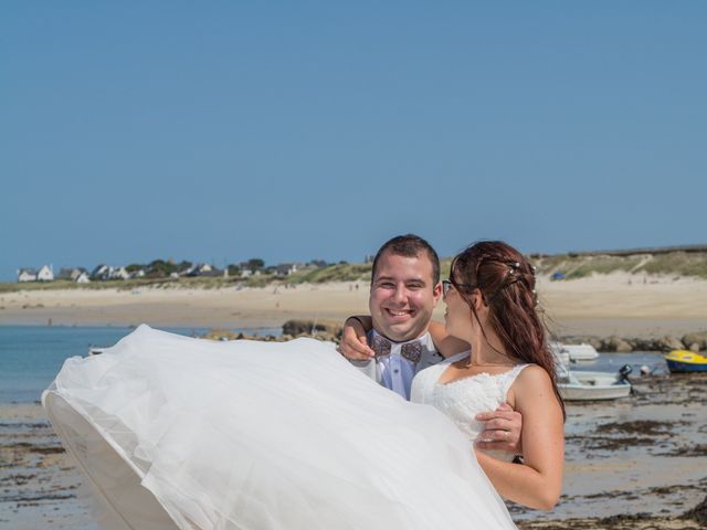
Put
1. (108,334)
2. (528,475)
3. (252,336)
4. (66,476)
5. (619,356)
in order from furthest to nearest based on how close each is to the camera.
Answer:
(108,334) → (252,336) → (619,356) → (66,476) → (528,475)

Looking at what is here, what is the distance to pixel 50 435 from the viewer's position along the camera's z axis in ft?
64.2

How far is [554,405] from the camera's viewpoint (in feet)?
13.3

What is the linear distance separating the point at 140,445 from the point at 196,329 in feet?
177

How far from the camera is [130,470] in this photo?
3734 mm

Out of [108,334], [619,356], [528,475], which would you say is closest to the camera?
[528,475]

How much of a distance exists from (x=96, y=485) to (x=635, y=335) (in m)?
40.2

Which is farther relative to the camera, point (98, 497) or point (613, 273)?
point (613, 273)

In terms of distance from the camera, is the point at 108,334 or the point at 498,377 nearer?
the point at 498,377

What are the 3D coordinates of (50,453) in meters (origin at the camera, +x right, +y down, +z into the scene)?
(-4.54, 2.82, 17.25)

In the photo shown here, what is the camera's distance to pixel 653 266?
2525 inches

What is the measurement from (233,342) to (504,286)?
1011mm

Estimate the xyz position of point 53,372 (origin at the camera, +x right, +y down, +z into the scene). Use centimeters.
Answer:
(-900, 323, 3456)

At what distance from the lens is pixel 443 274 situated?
65.3 metres

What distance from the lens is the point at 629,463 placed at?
15625 mm

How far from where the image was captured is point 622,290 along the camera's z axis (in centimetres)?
5869

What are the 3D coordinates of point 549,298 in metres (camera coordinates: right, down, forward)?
(9.63, 1.66, 56.56)

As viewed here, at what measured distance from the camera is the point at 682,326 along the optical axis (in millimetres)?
44781

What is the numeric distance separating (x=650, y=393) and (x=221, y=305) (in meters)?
49.9

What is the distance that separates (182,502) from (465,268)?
1450 mm

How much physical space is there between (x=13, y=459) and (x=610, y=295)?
44343 millimetres

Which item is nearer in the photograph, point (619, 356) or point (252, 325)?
point (619, 356)

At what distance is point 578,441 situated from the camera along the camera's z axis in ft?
60.2
